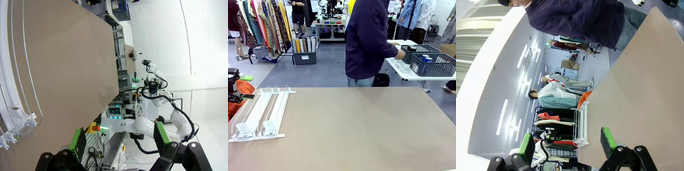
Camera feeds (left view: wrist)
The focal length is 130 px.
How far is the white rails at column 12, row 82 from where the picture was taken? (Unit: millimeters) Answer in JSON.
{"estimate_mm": 233}
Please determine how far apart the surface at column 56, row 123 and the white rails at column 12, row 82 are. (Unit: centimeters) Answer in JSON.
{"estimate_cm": 20.5}
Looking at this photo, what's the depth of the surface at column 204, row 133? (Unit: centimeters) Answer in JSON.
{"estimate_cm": 342.4}
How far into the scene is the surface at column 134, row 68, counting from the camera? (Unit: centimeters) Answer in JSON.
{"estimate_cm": 329.6}
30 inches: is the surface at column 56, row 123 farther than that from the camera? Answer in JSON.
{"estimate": false}
